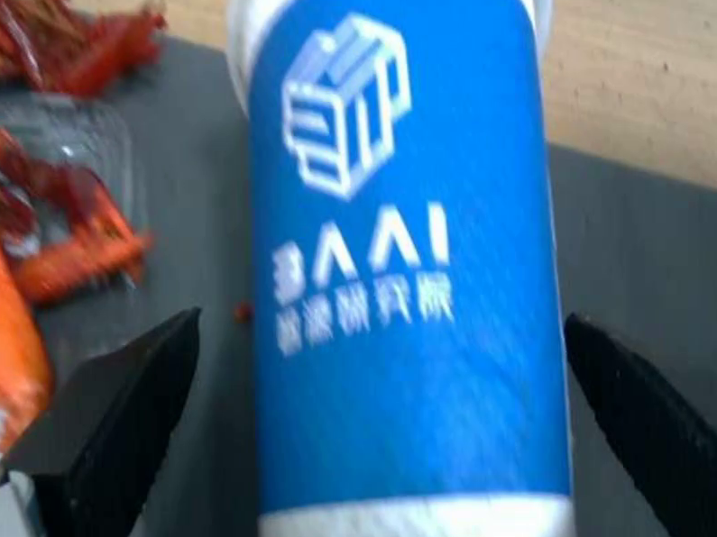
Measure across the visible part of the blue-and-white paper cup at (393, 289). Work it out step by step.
Physical span ≈ 6.3 cm
Edge pixels: (255, 296), (556, 282)
Span in the image = √((556 - 255)² + (296 - 282)²) = 301 px
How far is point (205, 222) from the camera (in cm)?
15.7
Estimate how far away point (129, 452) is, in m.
0.086
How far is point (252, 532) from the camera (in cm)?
11.8
